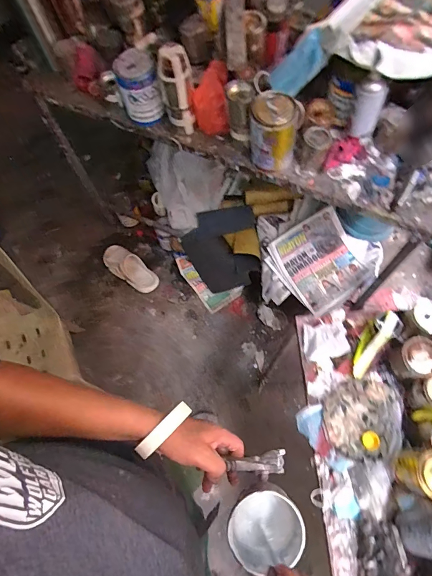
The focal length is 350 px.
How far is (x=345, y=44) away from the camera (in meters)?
0.806

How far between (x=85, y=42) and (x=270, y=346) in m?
1.188

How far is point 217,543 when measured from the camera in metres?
1.207

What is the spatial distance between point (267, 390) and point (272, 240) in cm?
59.8

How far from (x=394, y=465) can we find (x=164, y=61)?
0.975 metres

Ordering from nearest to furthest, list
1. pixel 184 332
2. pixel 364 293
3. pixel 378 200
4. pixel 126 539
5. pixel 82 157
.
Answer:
pixel 126 539 < pixel 378 200 < pixel 364 293 < pixel 184 332 < pixel 82 157

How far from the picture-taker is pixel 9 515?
22.2cm

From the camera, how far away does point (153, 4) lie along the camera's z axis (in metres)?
1.015

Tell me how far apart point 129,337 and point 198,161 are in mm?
773

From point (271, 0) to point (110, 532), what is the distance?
46.43 inches

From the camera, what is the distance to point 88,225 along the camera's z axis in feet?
5.805

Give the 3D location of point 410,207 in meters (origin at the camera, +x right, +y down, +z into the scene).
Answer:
(0.470, -0.188, 0.855)

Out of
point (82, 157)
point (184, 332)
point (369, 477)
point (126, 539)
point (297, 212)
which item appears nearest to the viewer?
point (126, 539)

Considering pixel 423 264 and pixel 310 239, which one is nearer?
pixel 310 239

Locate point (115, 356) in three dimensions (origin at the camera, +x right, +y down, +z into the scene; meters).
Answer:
(-0.423, 0.297, 1.488)

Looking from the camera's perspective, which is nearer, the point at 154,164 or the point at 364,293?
the point at 364,293

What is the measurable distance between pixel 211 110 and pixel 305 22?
0.454 meters

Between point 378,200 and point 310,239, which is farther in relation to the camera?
point 310,239

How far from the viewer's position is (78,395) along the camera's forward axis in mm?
418

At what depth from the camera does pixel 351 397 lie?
693mm

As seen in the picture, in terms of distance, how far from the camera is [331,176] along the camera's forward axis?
926mm

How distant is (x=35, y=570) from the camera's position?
0.710ft

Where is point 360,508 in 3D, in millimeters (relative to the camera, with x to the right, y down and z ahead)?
(274, 420, 614)
